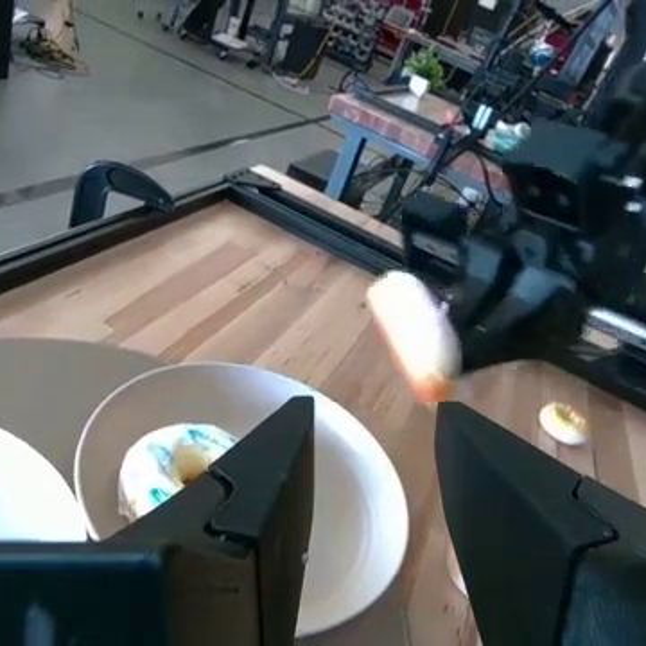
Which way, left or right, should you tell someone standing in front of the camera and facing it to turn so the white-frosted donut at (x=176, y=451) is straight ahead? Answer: right
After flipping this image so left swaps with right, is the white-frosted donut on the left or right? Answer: right
